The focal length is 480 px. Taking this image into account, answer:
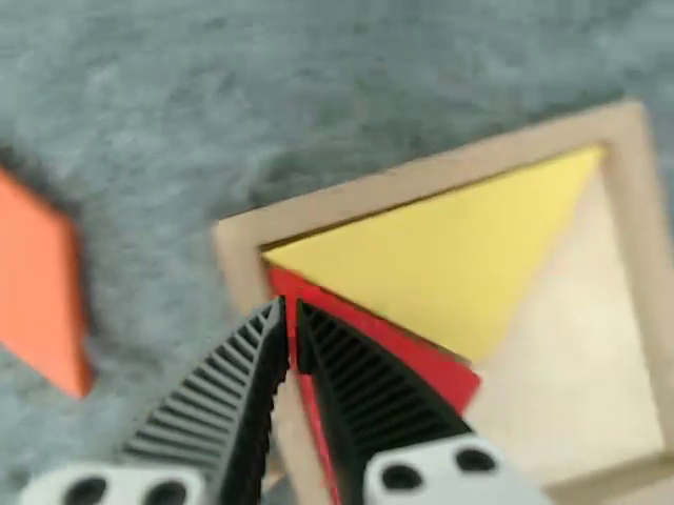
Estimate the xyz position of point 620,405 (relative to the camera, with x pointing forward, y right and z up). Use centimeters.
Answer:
(13.9, 8.5, -4.6)

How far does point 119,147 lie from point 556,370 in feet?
0.454

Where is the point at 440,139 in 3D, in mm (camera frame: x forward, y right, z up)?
(130, 30, 30)

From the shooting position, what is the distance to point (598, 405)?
0.458ft

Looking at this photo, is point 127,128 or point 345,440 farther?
point 127,128

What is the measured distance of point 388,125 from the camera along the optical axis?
13.0 centimetres

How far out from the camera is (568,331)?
13.5 centimetres

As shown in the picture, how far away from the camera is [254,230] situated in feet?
0.406

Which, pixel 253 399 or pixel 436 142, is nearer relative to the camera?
pixel 253 399

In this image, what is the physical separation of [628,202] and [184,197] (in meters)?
0.120

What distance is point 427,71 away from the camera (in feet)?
0.416

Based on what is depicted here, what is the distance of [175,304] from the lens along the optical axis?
0.457ft

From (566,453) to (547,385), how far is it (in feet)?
0.078

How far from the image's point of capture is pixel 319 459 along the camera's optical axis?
0.441ft

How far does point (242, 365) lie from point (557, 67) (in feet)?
0.356

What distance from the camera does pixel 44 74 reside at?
12.6 cm

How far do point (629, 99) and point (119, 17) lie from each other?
0.134 m

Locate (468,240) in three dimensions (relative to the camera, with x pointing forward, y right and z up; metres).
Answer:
(0.124, 0.036, 0.002)

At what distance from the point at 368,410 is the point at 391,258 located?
0.045 metres

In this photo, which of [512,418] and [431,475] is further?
[512,418]

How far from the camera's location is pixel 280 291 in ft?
0.412
